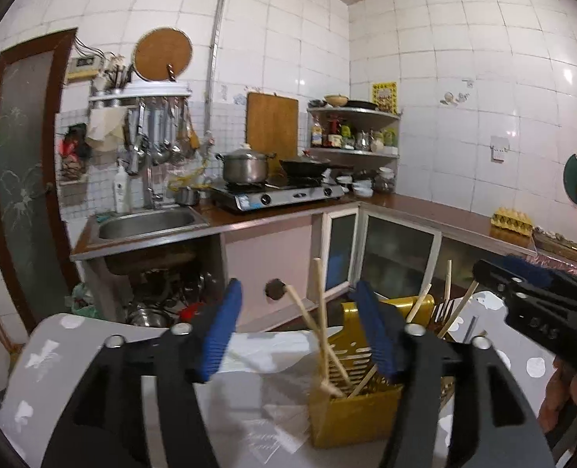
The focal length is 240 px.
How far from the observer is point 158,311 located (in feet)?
3.494

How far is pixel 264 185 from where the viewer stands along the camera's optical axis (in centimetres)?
129.7

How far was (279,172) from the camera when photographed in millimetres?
1639

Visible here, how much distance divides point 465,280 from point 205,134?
67.65 inches

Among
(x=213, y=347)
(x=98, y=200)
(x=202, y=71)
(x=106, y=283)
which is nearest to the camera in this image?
(x=213, y=347)

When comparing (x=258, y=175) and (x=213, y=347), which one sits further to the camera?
(x=258, y=175)

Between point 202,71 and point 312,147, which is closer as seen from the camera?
point 202,71

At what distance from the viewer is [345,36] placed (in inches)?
67.57

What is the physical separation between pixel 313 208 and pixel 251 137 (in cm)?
67.3

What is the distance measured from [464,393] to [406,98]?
6.859 feet

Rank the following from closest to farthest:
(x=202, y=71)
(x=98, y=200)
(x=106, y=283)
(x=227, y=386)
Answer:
(x=227, y=386), (x=106, y=283), (x=98, y=200), (x=202, y=71)

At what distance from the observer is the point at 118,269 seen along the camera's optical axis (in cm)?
79.6

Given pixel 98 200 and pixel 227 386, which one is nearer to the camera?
pixel 227 386

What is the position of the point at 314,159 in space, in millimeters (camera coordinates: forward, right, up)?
(1401, 154, 446)

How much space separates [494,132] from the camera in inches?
42.45

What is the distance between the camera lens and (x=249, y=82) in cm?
137.8

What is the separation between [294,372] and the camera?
31.2cm

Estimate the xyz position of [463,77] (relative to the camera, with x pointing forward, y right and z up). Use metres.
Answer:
(1.119, 1.265, 1.128)

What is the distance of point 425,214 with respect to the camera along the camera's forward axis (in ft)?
4.040

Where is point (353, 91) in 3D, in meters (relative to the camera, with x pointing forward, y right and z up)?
(1.929, 0.603, 1.341)

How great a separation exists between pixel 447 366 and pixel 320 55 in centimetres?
223.9

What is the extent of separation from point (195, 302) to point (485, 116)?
7.405ft

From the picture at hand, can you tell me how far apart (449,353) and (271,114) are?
1.718 meters
